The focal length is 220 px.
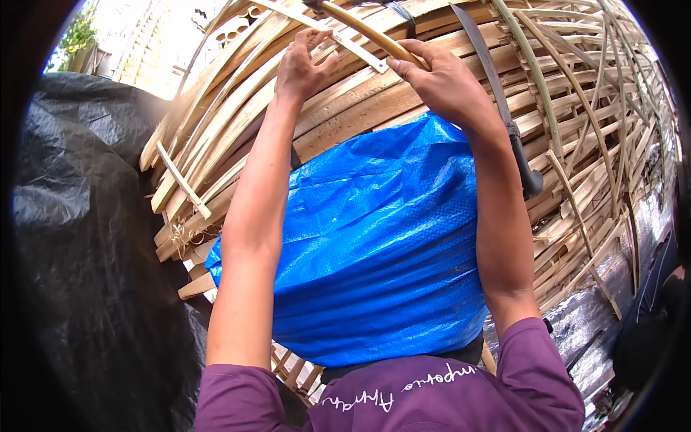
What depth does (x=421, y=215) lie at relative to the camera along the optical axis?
25.8 centimetres

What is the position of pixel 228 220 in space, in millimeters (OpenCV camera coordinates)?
(-140, 9, 219)

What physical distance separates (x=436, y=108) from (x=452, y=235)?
0.513 ft

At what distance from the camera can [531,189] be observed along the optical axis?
0.288 m

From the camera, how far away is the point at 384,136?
1.059 ft

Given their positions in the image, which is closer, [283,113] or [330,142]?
[283,113]

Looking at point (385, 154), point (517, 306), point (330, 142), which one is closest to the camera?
point (517, 306)

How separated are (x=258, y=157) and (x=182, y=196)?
1.200ft

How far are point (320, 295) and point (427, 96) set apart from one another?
29.5 cm

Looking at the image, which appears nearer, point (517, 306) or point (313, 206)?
point (517, 306)

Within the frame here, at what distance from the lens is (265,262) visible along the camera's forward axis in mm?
221

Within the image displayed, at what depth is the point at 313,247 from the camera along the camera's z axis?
1.191 feet

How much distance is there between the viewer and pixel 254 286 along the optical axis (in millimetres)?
193

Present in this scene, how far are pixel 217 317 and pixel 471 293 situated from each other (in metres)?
0.345

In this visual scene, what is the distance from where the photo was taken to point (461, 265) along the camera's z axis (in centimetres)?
27.9

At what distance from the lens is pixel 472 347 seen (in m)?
0.364

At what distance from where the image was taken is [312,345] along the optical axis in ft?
1.261

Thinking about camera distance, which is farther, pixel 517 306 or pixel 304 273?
pixel 304 273

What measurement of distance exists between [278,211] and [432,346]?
0.328 metres

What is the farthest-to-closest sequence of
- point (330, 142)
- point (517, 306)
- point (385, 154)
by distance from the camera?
point (330, 142), point (385, 154), point (517, 306)

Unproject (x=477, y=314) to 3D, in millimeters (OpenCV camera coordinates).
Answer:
(210, 172, 303)

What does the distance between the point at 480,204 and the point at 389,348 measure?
0.286 meters

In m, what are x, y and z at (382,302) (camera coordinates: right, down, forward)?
(0.044, 0.136, 0.314)
